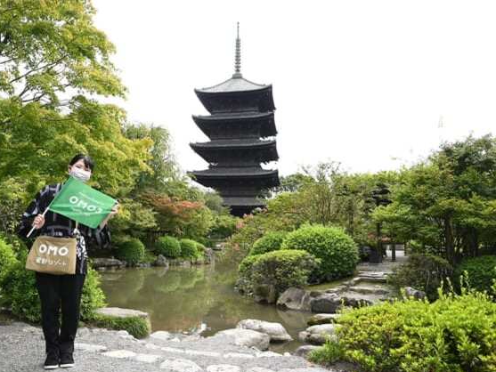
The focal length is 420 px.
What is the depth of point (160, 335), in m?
5.795
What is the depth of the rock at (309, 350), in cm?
460.9
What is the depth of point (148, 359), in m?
3.590
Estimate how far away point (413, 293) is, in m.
7.293
